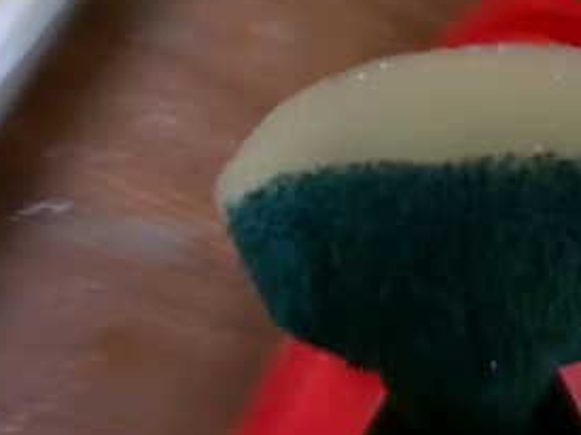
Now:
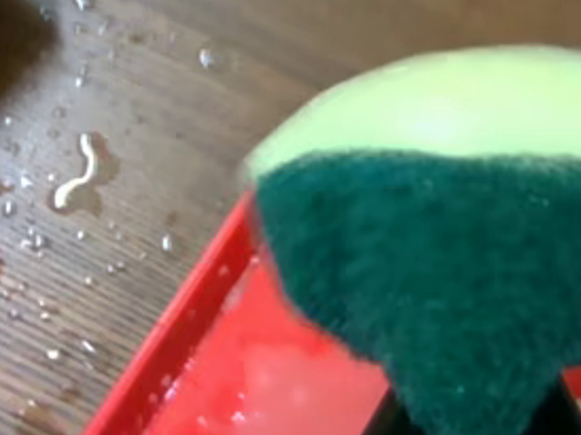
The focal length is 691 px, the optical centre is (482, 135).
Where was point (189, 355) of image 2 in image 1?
hidden
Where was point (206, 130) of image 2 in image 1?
out of view
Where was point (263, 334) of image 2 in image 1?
hidden
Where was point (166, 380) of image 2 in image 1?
hidden
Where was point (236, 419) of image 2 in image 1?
hidden
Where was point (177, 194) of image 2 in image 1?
[366, 57]
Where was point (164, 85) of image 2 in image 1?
out of view
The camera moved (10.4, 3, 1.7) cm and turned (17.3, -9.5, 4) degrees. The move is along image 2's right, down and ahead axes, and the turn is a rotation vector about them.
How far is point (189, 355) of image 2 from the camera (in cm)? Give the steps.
In image 1: hidden, so can't triangulate
Depth ≈ 21.8 cm
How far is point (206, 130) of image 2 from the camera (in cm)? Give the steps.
In image 1: out of view, so can't triangulate
Depth ≈ 24.2 cm
